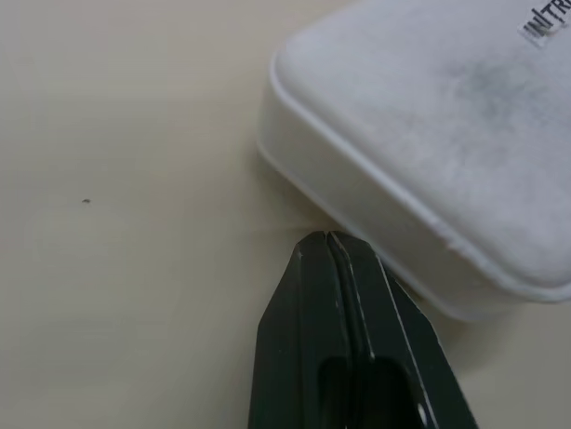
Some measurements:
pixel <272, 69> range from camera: 8.3 cm
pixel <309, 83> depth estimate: 7.9 cm
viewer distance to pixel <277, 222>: 10.1 cm
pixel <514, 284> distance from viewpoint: 6.9 cm
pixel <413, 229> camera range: 7.6 cm
